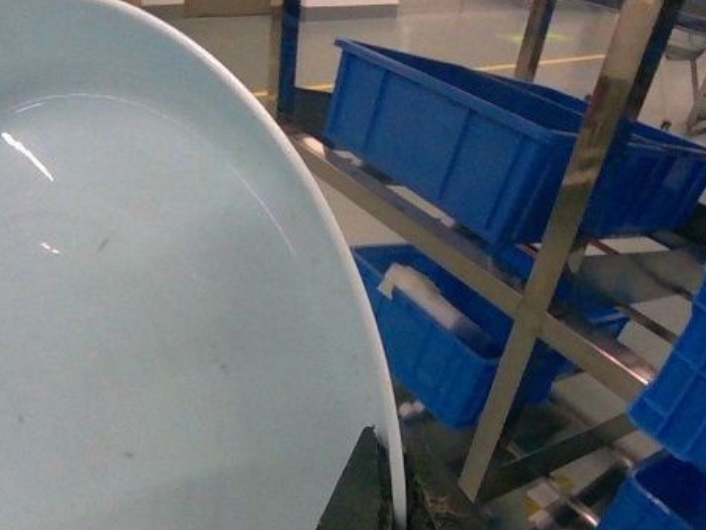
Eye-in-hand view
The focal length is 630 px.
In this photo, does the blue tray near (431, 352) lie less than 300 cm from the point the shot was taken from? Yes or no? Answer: Yes
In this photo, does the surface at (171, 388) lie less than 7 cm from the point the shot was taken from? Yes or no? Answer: No
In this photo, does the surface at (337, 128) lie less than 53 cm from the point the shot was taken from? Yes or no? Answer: No
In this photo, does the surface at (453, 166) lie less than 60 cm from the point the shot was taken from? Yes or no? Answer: No
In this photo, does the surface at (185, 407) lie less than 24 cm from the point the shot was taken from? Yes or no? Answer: Yes
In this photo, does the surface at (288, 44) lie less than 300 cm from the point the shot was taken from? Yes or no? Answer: Yes
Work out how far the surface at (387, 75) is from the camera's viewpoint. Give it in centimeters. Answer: 102.3 cm
